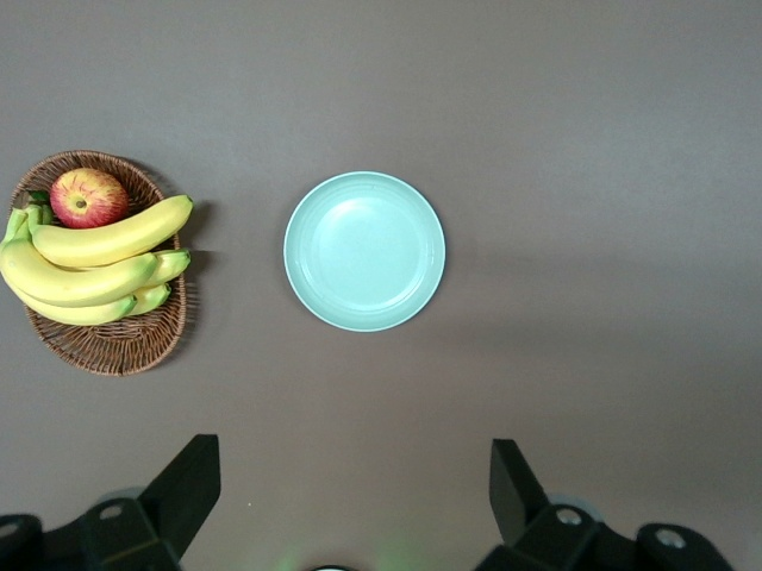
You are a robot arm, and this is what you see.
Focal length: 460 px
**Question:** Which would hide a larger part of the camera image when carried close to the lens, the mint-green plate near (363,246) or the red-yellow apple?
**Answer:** The mint-green plate.

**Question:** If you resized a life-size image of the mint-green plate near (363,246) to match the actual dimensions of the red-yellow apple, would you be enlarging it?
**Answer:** No.

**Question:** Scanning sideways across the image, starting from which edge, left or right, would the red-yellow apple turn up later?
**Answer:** Right.

